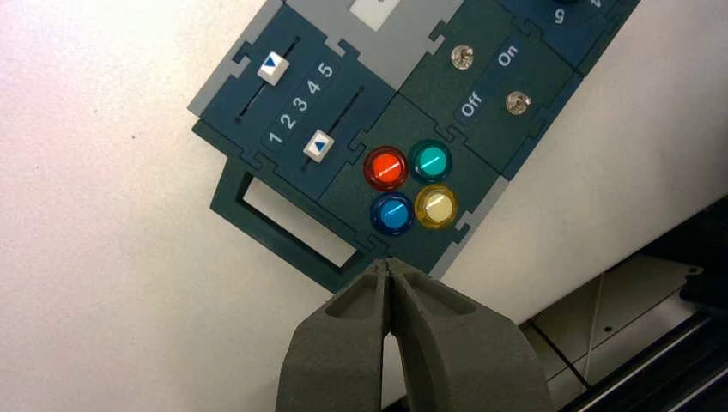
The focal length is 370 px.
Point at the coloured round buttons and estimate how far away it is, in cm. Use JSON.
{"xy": [385, 168], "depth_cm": 26.3}
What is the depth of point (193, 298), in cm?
35.0
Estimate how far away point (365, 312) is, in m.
0.090
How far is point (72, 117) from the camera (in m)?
0.325
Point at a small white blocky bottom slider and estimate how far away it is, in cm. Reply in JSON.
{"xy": [318, 147], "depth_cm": 26.0}
